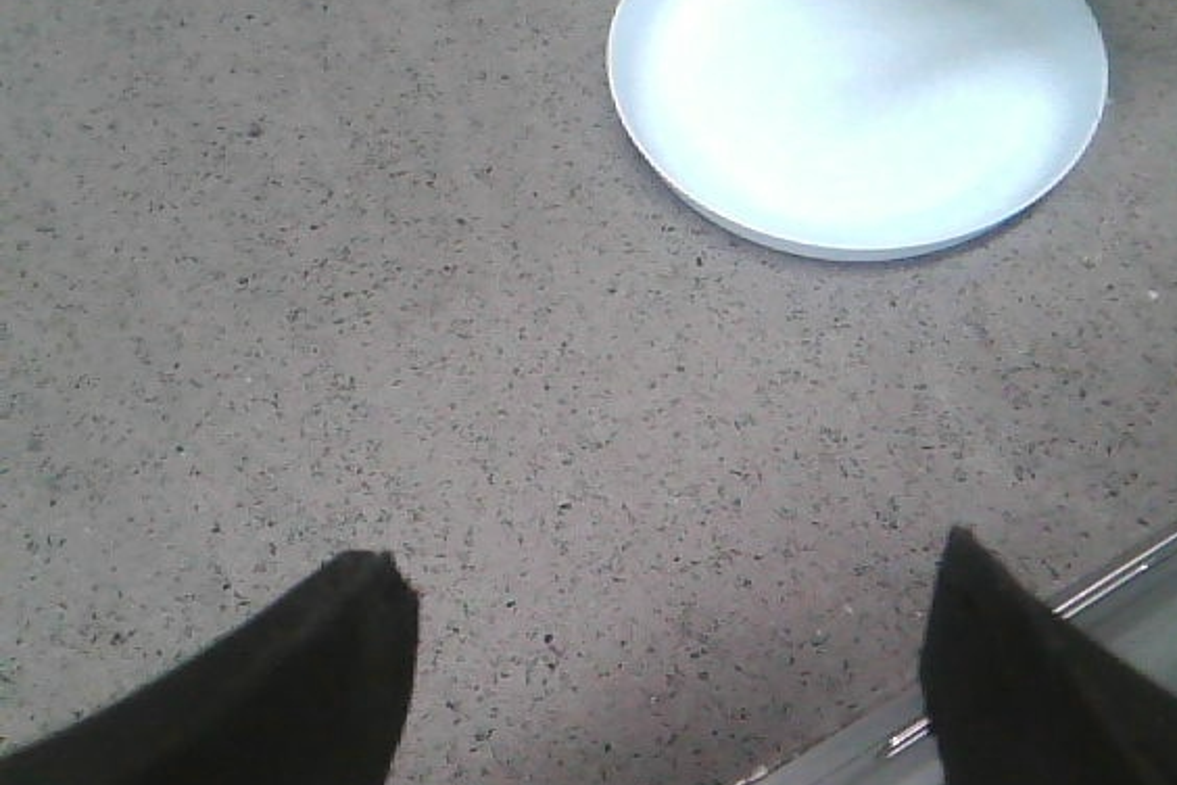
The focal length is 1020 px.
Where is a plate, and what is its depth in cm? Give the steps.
Position in the image: (846, 97)
Opposite edges: (614, 100), (1105, 100)
Apparent span = 1105 − 614 = 491 px
Real span ≈ 17.6 cm
Distance from the camera = focal length × real span / apparent span = 1020 × 17.6 / 491 = 36.6 cm
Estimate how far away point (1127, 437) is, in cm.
32.6
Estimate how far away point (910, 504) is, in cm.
31.7
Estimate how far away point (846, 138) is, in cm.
38.2
